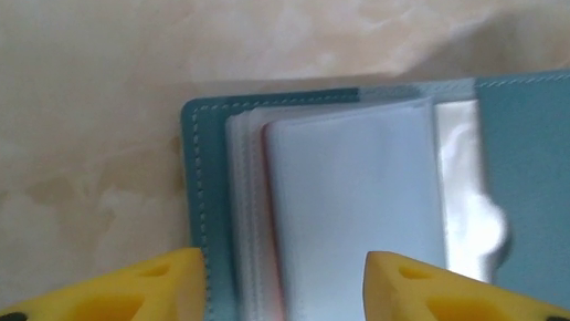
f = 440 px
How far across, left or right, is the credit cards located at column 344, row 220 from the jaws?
right by 0.7 inches
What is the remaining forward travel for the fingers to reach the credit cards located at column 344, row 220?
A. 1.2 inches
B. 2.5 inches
A
